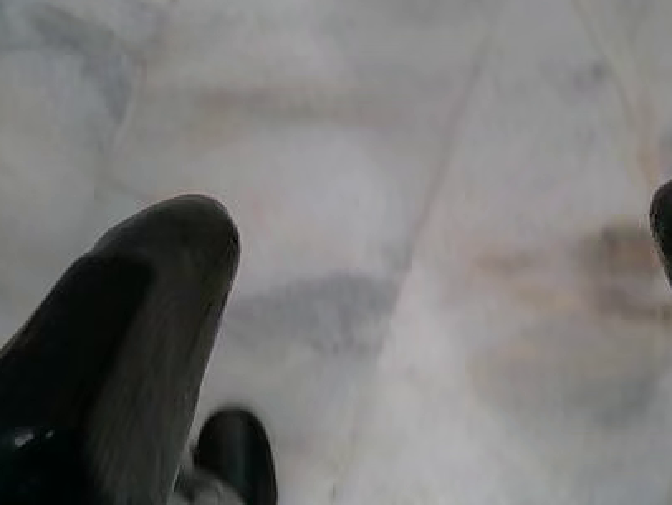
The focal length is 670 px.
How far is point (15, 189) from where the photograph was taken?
673 mm

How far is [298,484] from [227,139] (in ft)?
1.135

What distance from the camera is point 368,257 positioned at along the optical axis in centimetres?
66.8

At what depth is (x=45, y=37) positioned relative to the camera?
67.9 cm

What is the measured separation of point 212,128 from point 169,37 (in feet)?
0.340

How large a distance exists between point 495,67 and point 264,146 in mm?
250

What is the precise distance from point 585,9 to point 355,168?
0.961 feet

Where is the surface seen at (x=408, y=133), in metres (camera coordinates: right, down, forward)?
(0.073, -0.121, 0.672)

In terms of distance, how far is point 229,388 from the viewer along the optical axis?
0.661 metres

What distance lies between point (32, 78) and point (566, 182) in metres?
0.551

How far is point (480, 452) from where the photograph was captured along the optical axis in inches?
26.12

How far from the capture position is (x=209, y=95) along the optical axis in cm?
67.4

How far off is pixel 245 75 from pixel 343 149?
4.90 inches

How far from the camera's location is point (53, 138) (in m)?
0.675

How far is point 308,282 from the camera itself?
26.23 inches

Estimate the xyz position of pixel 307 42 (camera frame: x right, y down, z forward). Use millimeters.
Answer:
(-30, -214, 676)

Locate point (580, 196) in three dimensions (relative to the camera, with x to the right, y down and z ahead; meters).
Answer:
(0.249, -0.058, 0.673)

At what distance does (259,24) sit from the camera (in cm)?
67.7
